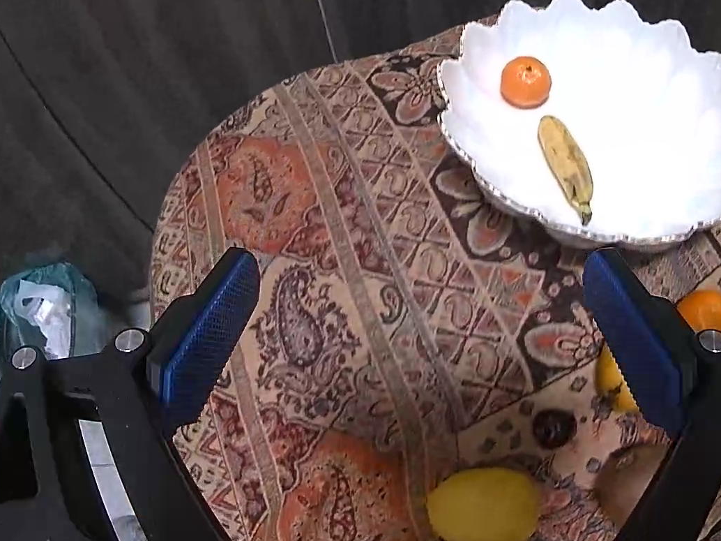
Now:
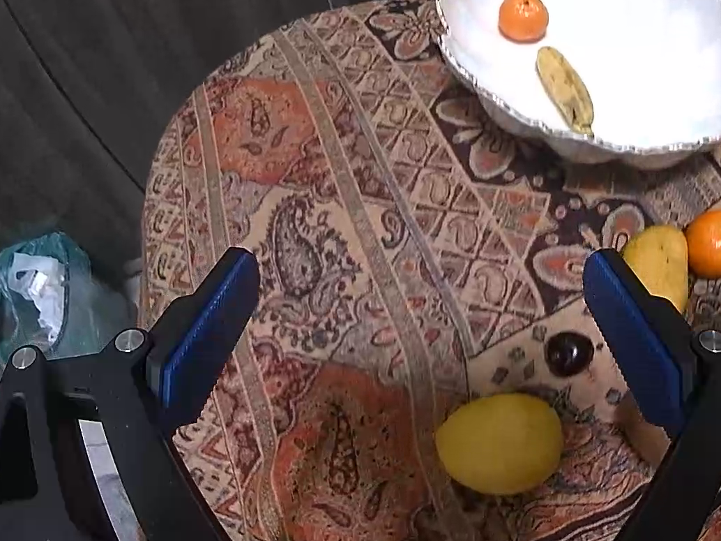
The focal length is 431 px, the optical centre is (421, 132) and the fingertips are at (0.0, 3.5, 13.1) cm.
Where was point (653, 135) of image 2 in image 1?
[650, 216]
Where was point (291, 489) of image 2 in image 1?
[295, 540]
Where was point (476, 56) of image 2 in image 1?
[477, 128]
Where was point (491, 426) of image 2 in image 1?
[476, 497]
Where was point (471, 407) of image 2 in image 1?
[460, 476]
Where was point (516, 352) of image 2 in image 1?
[504, 424]
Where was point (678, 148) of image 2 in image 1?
[671, 239]
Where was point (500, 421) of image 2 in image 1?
[484, 493]
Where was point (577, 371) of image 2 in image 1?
[560, 444]
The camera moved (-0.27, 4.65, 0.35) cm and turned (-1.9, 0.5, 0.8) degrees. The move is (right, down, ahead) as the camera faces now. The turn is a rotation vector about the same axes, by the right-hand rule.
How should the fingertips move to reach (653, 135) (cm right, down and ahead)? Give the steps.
In image 1: (650, 216)
Lens distortion: too large to triangulate
Depth: about 30.8 cm
Right of the camera: about 18.5 cm
Down from the camera: about 0.2 cm
Offset = (right, down, depth) - fingertips = (18.5, 0.2, 30.8) - (0.0, 3.5, 13.1) = (18.5, -3.3, 17.7) cm
Between the fingers? no
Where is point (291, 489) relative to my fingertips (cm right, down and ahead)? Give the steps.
In image 1: (295, 540)
Lens distortion: too large to triangulate
Depth: about 16.5 cm
Right of the camera: about -7.1 cm
Down from the camera: about 19.3 cm
Offset = (right, down, depth) - fingertips = (-7.1, 19.3, 16.5) - (0.0, 3.5, 13.1) = (-7.1, 15.8, 3.4) cm
Between the fingers? no
